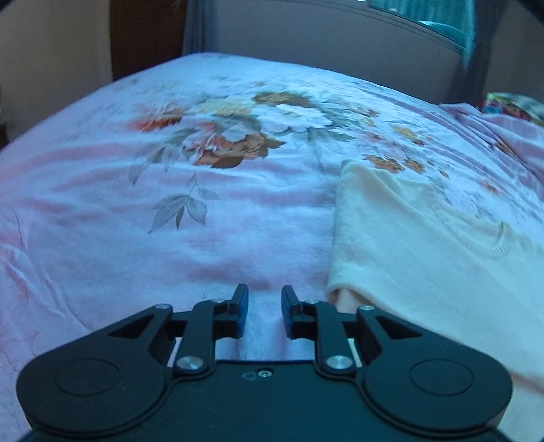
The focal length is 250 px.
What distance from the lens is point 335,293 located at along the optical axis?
170 millimetres

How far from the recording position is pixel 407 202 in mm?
249

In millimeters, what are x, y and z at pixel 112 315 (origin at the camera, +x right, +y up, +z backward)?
(-106, -59, -144)

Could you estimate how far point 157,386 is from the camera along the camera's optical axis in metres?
0.048

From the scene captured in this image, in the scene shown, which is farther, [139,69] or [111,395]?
[139,69]

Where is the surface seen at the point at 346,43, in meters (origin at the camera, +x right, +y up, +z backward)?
(0.533, 1.229, -1.270)

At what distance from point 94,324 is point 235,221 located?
0.143 m

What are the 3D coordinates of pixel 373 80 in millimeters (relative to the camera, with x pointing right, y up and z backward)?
(724, 1010, -1377)

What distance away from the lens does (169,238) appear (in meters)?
0.198

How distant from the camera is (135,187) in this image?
0.239 meters

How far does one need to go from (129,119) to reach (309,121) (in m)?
0.308

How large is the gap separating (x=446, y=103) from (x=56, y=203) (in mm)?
2060

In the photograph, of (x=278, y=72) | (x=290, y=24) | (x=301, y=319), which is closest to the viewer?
(x=301, y=319)

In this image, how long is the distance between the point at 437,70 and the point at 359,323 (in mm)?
1951

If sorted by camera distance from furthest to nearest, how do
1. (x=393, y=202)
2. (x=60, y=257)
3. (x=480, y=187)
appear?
(x=480, y=187), (x=393, y=202), (x=60, y=257)

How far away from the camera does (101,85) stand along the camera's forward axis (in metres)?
1.731

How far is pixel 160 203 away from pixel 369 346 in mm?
214

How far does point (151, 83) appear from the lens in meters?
0.533

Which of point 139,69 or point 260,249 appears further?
point 139,69

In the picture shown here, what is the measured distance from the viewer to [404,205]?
237mm

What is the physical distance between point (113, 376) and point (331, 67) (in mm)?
1822

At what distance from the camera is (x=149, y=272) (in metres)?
0.174

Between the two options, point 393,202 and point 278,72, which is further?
point 278,72
